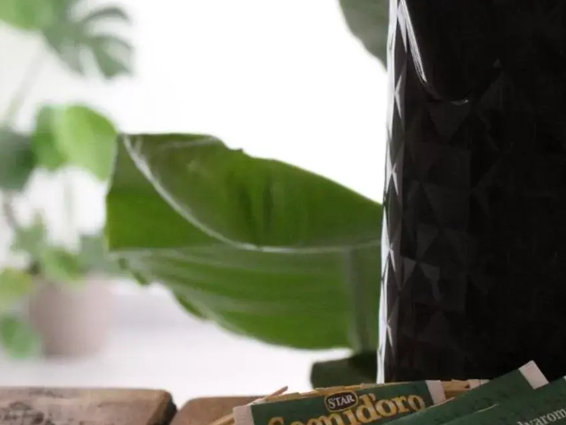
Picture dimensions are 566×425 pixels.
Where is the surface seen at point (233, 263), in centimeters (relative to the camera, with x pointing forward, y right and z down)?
(88, -3, 3)

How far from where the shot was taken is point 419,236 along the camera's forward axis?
58 centimetres

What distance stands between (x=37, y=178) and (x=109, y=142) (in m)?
0.40

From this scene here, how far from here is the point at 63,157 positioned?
9.88 feet

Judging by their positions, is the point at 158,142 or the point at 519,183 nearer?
the point at 519,183

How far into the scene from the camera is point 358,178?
3047mm

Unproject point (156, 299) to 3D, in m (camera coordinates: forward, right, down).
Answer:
(3.35, -0.33, 0.23)

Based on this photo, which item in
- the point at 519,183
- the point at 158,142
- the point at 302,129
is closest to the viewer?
the point at 519,183

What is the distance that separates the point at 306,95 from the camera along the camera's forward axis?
3.07 meters

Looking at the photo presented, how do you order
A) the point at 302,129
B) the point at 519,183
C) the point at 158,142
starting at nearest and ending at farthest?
the point at 519,183 → the point at 158,142 → the point at 302,129

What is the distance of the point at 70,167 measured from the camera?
3.08 metres

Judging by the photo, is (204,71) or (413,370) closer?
(413,370)

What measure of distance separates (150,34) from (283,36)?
0.33 metres

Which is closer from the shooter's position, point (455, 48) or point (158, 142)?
point (455, 48)

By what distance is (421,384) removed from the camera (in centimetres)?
55

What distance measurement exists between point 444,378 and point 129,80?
2.63 m

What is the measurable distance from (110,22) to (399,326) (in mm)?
2586

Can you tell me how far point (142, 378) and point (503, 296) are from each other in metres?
2.50

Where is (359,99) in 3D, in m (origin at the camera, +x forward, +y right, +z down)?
(3.06, 0.18, -0.27)

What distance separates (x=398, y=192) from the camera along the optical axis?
60cm

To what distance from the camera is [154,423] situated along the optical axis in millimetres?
753

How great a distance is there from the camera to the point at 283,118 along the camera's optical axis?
10.1 feet

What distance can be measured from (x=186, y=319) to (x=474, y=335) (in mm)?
2803
